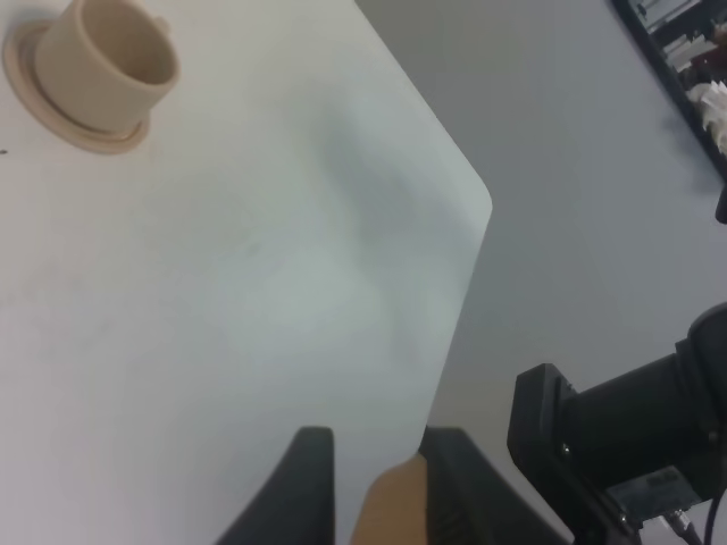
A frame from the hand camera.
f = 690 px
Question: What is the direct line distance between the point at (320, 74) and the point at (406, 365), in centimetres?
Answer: 24.5 cm

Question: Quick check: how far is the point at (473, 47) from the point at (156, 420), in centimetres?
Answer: 70.4 cm

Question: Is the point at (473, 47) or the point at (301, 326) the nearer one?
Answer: the point at (301, 326)

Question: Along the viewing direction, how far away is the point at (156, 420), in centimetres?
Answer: 29.1 cm

